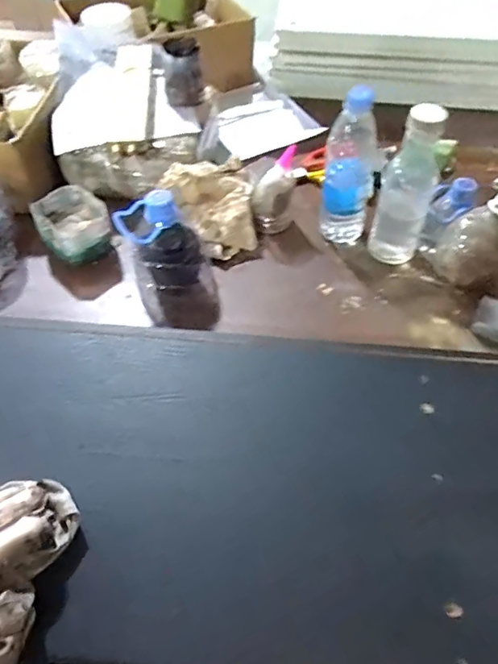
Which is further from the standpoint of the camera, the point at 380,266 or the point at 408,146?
the point at 380,266

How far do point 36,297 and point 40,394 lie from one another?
0.234m

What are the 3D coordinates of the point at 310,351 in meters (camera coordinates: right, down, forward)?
(0.058, 0.019, 0.477)

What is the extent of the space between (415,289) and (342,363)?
0.269 meters

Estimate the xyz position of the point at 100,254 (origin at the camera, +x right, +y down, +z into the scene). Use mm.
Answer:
(-208, -109, 710)

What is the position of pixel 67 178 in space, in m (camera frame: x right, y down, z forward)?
(-0.272, -0.230, 0.762)

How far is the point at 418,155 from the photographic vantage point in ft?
1.982

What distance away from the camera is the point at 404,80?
880 mm

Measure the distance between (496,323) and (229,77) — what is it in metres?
0.723

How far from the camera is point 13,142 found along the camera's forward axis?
68.7 centimetres

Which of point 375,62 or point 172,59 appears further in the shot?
point 375,62

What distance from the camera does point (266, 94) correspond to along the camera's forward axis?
96.8 centimetres

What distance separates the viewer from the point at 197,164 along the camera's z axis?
0.709 meters

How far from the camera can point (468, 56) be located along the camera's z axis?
2.730 ft

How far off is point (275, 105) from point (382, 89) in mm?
191

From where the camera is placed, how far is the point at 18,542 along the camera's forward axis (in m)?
0.340

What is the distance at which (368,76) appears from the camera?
34.61 inches

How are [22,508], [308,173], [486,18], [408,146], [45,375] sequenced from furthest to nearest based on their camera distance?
1. [486,18]
2. [308,173]
3. [408,146]
4. [45,375]
5. [22,508]

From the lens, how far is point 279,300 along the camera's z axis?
68.5cm

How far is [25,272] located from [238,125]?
45.9 centimetres

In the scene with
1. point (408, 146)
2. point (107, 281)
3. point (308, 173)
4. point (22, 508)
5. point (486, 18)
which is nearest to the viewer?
point (22, 508)

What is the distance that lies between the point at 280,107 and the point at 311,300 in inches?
17.42

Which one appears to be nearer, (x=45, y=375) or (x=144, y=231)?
(x=45, y=375)
